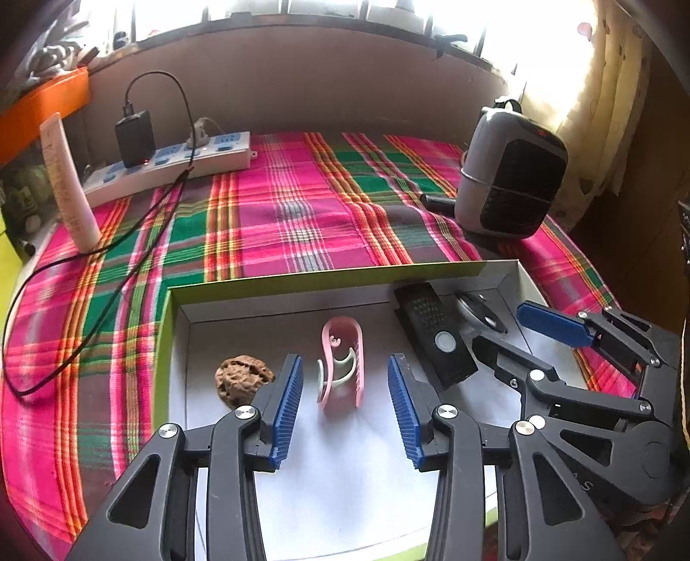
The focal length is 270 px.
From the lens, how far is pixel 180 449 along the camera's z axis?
0.059 meters

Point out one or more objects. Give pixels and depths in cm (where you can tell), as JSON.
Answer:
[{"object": "white power strip", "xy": [173, 166], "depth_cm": 23.4}, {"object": "brown lumpy nut", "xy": [244, 378], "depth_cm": 10.8}, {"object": "black rectangular remote", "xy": [434, 335], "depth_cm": 14.1}, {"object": "upright pale tube", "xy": [69, 190]}, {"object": "shallow box", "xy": [302, 283], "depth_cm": 14.5}]

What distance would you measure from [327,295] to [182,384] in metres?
0.100

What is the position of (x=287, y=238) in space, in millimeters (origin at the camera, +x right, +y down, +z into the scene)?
(-45, -43, 204)

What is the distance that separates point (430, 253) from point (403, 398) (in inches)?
6.25

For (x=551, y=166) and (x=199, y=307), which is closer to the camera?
(x=199, y=307)

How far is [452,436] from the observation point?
66mm

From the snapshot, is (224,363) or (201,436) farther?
(224,363)

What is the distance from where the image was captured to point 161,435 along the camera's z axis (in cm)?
6.1

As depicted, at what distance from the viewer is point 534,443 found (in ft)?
0.180

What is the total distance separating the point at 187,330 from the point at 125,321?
0.058 m

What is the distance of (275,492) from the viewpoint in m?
0.100

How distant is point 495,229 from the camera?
231 millimetres

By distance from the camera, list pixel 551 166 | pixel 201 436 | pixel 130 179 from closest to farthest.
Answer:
pixel 201 436 → pixel 551 166 → pixel 130 179

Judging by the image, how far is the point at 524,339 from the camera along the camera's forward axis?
17.3cm

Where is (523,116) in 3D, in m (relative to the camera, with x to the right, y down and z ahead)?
(0.160, -0.157, 0.157)

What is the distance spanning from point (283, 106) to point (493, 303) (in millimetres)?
451

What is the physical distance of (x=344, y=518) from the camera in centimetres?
9.5
